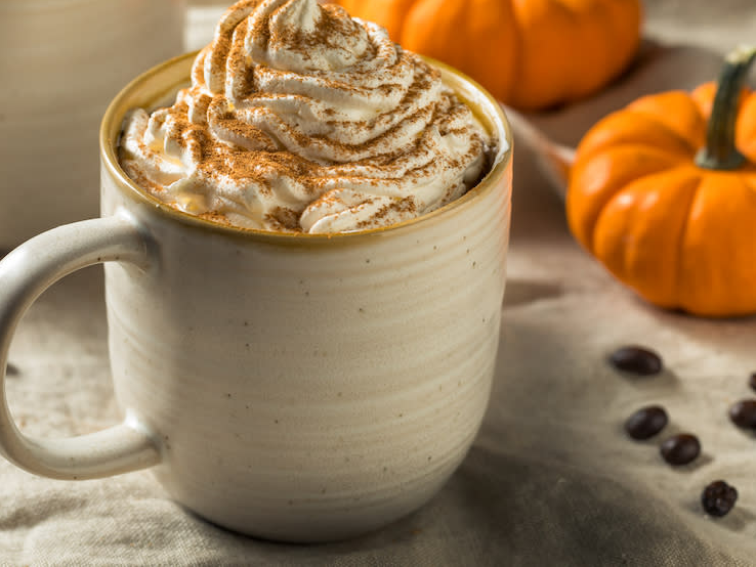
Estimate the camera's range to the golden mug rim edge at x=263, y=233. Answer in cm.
about 41.6 cm
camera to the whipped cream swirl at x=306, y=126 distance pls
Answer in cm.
about 44.5 cm
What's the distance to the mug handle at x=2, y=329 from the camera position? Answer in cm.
about 42.2 cm
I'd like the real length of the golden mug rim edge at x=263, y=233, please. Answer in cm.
about 8.7 cm
